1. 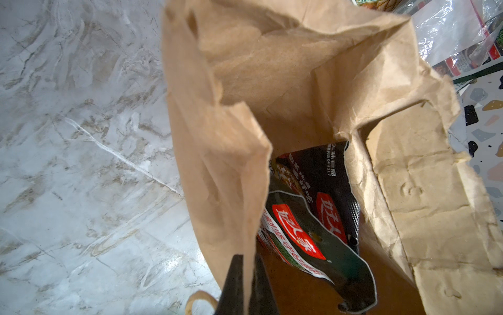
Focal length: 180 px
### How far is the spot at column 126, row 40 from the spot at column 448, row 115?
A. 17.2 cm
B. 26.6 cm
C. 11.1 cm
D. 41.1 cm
D.

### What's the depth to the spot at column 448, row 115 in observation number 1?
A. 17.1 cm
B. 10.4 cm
B.

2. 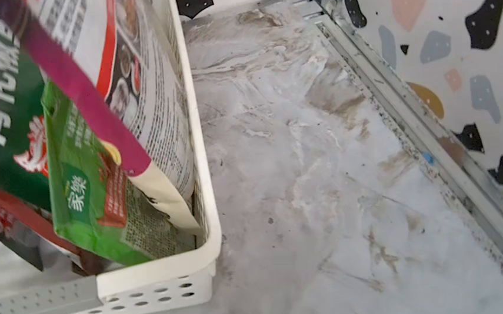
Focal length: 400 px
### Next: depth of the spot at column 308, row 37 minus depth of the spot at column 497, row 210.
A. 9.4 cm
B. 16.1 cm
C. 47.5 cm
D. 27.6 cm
A.

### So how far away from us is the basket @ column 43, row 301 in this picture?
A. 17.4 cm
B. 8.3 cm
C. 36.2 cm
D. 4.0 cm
A.

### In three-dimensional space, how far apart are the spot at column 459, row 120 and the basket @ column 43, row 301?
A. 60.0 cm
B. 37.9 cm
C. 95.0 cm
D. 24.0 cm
B.

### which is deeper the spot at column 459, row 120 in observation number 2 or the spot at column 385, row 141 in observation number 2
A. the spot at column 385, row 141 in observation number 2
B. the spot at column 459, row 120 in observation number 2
B.

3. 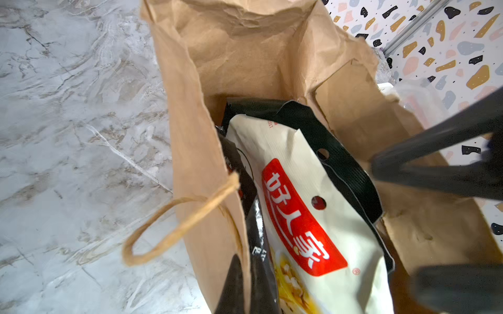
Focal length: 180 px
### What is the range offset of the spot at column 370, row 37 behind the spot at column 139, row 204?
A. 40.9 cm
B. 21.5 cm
A.

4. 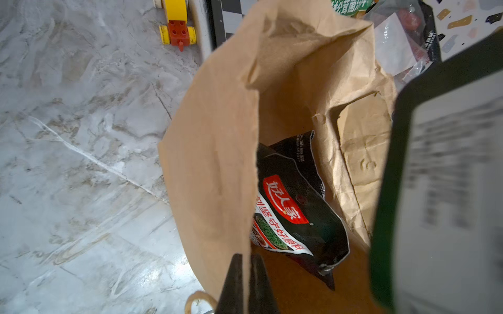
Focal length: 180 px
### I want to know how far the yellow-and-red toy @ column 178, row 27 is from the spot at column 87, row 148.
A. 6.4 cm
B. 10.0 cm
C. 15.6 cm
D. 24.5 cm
D.

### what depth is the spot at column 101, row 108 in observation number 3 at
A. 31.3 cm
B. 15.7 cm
A.

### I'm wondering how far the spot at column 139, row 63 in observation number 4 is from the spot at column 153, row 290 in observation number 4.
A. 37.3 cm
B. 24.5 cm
A.

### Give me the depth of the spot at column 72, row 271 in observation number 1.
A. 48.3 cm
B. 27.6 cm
B.

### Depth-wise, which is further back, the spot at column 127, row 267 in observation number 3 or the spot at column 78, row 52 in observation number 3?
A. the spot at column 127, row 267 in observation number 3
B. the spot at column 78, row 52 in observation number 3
B.

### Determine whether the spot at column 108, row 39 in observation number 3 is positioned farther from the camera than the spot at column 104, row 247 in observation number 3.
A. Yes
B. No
A.

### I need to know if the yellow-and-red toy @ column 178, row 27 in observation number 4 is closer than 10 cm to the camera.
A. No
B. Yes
A.

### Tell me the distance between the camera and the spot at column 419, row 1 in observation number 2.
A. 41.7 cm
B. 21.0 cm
A.

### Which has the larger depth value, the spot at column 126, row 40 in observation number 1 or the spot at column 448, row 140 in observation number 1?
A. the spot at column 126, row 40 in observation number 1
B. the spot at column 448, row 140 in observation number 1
A.

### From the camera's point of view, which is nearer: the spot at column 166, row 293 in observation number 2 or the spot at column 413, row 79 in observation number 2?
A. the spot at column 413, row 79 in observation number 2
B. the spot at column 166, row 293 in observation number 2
B.

